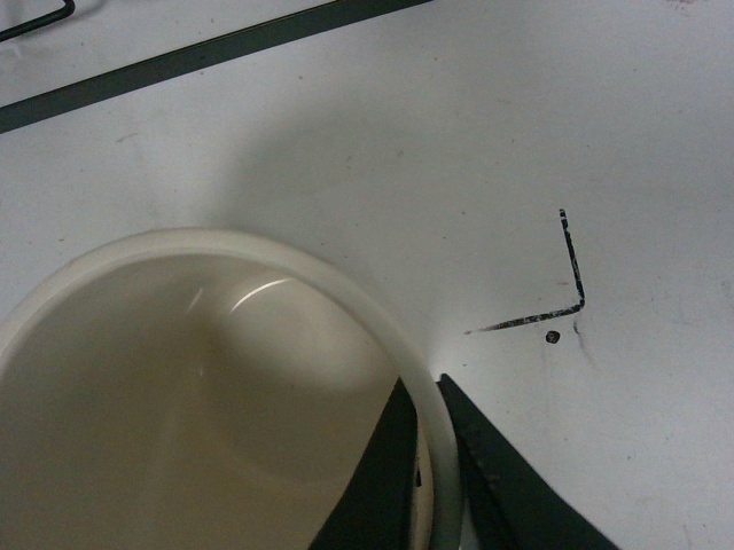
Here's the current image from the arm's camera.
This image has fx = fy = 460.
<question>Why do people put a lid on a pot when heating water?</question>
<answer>A lid traps heat and steam, so the water boils faster and uses less energy.</answer>
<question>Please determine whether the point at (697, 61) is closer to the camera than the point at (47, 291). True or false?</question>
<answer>False.</answer>
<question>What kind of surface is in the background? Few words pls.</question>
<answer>Scuffed white surface with black marks</answer>
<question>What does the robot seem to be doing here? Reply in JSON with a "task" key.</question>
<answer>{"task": "gripping or placing a cup by its rim"}</answer>
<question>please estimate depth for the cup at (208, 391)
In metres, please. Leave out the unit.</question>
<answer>0.151</answer>
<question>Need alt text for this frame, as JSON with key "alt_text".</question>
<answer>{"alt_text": "Close-up of a cream-colored cup with dark gripper fingers at its rim, over a white surface with a black corner mark and dot"}</answer>
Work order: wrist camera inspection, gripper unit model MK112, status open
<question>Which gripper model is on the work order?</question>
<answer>The gripper model on the work order is MK112.</answer>
